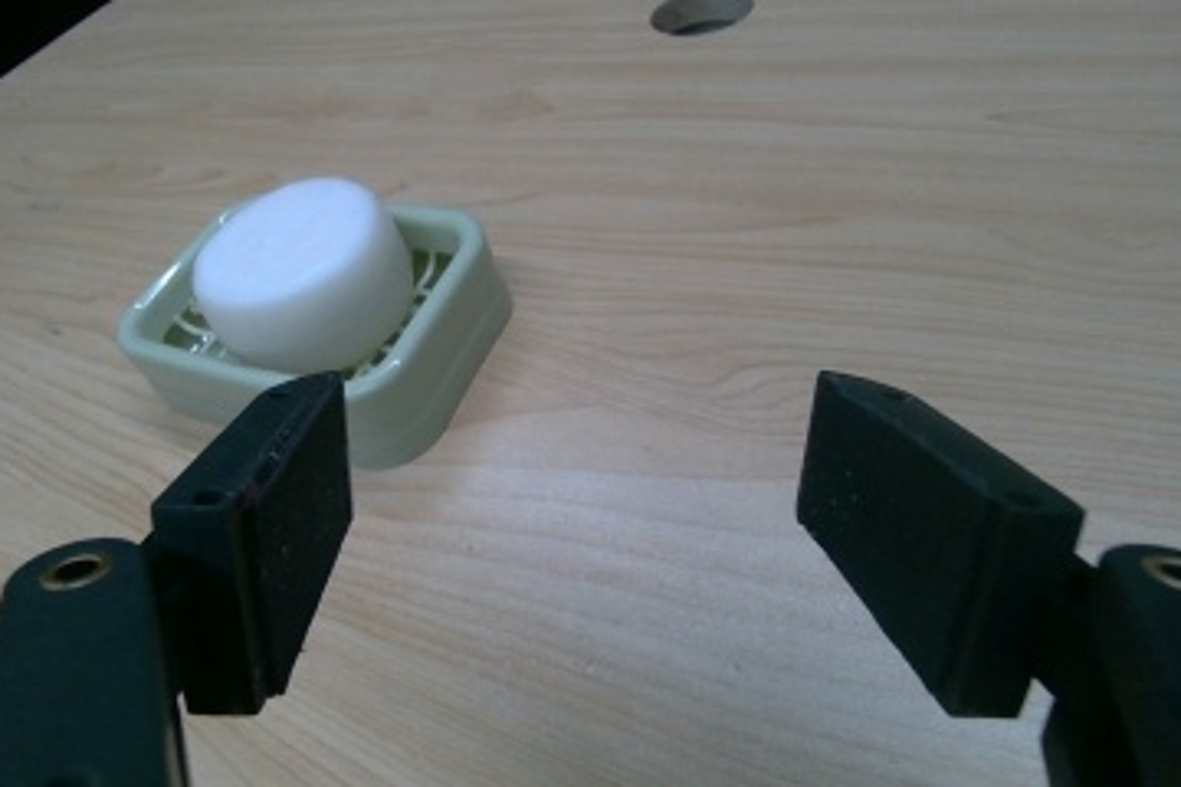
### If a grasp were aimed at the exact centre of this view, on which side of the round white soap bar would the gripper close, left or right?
Right

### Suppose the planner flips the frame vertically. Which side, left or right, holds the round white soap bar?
Left

